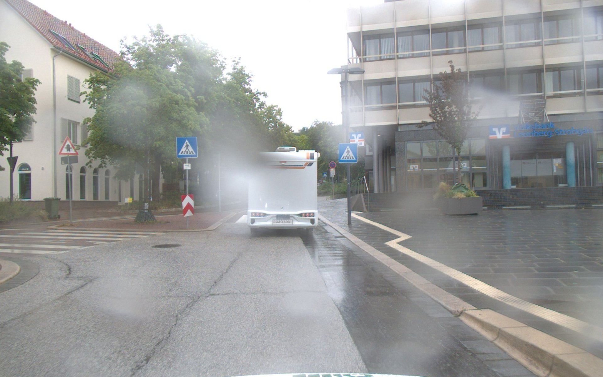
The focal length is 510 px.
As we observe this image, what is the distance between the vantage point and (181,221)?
22228mm

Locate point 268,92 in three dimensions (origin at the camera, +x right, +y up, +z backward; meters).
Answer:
(-3.27, 7.51, -43.12)

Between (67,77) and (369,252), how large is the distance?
3125 centimetres

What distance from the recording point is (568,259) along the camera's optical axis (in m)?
9.39

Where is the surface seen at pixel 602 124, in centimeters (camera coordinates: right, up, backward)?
(1782, 351, -3047)

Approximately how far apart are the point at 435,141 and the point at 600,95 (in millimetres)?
11929

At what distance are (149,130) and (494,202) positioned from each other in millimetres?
16820

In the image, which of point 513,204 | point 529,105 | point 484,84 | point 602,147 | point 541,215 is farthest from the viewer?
point 484,84

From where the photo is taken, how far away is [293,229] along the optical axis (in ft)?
52.0

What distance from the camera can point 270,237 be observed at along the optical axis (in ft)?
52.0

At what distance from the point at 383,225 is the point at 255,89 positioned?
26532mm

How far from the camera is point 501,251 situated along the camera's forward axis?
10.9m

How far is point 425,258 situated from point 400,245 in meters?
2.31

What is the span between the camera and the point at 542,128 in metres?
31.1

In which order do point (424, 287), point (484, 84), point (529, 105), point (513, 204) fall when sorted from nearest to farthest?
point (424, 287)
point (513, 204)
point (529, 105)
point (484, 84)

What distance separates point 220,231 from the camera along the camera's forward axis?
60.9 feet

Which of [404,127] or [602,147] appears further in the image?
[404,127]

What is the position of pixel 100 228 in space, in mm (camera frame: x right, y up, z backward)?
(-7854, -1558, -19327)

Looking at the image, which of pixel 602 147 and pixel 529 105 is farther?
pixel 529 105

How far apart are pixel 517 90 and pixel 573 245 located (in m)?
28.0

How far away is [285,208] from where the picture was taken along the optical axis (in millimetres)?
15850

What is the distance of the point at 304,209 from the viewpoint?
1591cm

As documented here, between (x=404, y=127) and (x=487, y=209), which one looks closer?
(x=487, y=209)
